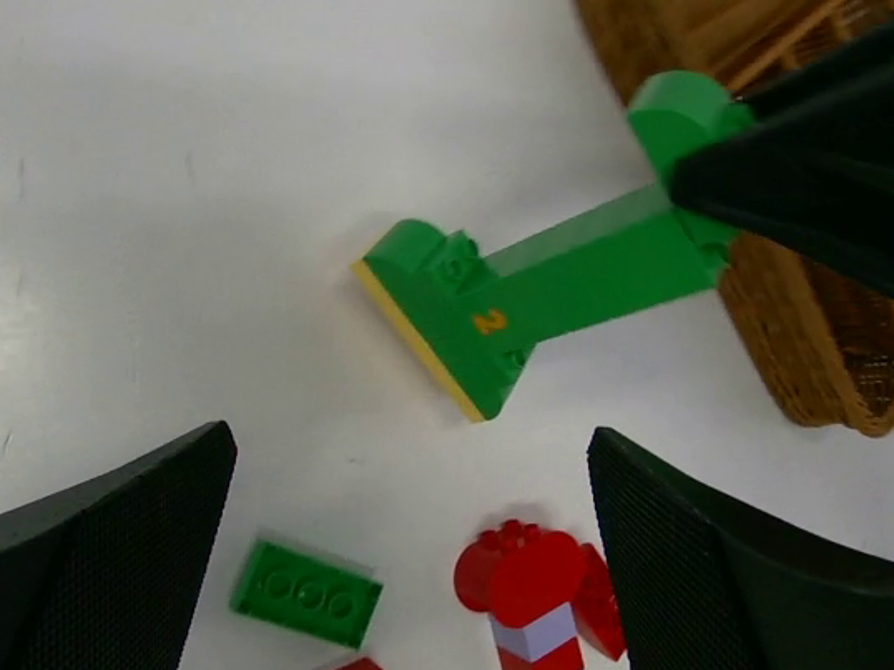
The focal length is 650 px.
Input: To spot the green flat brick at (308, 591) near the end of an edge-to-edge sweep of the photo, should the sweep begin at the left or right edge?
Output: right
Input: If the gripper is at the image centre, which way, left or right, must it move in the image to get away from the green flat brick at (308, 591)?
Output: right
